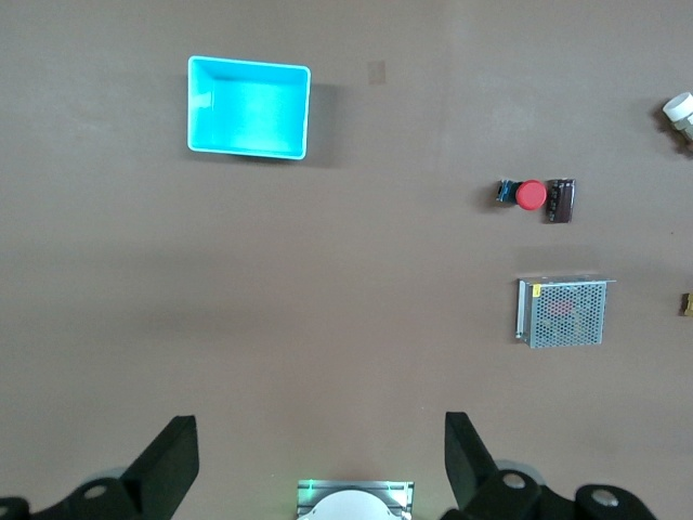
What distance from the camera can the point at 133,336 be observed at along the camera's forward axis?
64.0 cm

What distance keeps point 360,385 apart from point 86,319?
0.433 m

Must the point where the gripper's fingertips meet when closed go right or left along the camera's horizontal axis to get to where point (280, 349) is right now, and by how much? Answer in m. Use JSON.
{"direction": "left", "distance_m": 0.097}

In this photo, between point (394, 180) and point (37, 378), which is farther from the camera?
point (37, 378)

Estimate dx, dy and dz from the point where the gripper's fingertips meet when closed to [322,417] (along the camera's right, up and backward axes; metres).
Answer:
(-0.035, -0.187, -0.518)

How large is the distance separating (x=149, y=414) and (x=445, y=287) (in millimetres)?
512

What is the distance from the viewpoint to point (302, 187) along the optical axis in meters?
0.598

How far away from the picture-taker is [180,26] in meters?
0.546

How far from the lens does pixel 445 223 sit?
61.7cm

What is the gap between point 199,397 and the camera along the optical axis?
0.667 m

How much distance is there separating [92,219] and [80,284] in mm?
102

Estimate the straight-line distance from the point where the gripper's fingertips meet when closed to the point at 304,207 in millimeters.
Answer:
466

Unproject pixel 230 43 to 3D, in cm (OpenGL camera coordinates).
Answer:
(-15.9, 29.3, -55.3)

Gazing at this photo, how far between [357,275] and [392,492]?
1.270 feet

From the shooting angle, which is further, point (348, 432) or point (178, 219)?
point (348, 432)

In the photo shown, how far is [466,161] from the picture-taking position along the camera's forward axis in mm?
597

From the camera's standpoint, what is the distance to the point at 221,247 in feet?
2.012

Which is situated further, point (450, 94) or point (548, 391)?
point (548, 391)

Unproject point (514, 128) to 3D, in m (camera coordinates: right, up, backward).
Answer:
(0.233, 0.192, -0.589)

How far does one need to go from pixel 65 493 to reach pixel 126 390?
22.7 centimetres

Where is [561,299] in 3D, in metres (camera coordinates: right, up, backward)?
(0.312, -0.051, -0.615)

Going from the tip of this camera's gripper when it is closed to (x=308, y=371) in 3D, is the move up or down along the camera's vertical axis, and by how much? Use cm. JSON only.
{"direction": "down", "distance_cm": 10.6}

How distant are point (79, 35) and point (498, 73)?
0.558m

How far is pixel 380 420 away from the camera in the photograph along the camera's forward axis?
2.256 ft

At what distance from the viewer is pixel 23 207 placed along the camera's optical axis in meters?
0.591
